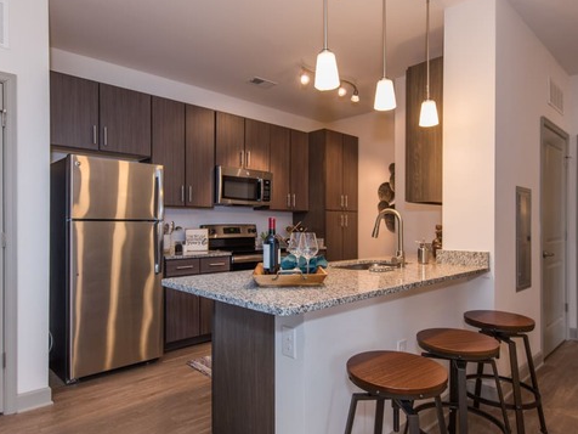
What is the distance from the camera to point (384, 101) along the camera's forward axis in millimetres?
2105

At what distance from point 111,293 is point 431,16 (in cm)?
328

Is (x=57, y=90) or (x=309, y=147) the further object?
(x=309, y=147)

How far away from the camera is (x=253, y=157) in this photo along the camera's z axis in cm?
469

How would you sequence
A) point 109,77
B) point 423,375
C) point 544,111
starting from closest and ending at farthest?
point 423,375 → point 544,111 → point 109,77

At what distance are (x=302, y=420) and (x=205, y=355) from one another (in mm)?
2265

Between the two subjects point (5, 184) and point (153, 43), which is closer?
point (5, 184)

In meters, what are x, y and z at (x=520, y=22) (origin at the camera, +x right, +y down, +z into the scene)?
(1.75, -1.47, 2.85)

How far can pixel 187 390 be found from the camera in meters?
2.91

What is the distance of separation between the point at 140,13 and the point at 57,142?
1.27m

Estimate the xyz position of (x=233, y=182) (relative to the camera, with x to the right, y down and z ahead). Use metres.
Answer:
(-0.61, -0.38, 4.49)

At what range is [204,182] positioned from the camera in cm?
432

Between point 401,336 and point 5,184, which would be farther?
point 5,184

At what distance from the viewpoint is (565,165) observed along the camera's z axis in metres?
3.77

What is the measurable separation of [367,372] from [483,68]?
2191mm

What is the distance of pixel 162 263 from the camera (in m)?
3.54

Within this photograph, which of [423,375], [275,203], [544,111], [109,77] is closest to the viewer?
[423,375]

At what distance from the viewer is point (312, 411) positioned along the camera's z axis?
5.39ft

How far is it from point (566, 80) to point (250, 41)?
10.4 ft

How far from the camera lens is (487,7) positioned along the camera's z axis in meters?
2.55

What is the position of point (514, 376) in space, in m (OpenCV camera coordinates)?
(1.17, 0.83, 1.94)

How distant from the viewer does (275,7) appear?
286 centimetres

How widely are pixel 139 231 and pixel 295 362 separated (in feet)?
7.20
